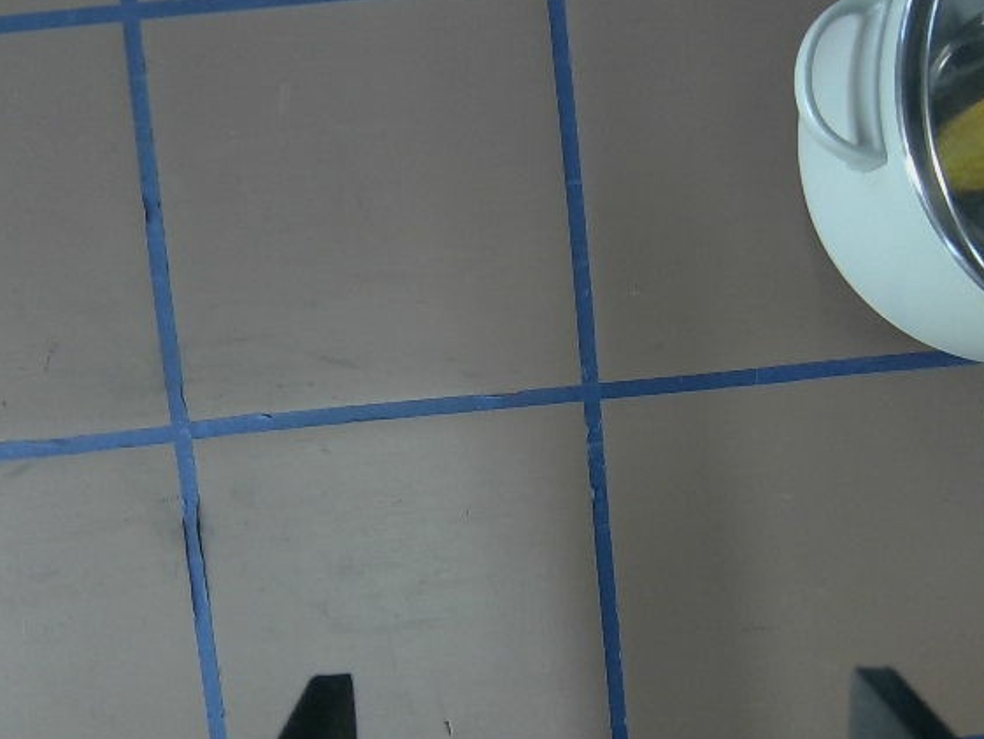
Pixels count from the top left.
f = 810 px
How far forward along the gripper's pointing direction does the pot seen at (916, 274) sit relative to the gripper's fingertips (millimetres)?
Looks like 222 millimetres.
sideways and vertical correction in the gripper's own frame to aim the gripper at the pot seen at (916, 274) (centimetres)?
It's 16.4 centimetres right and 9.1 centimetres up.
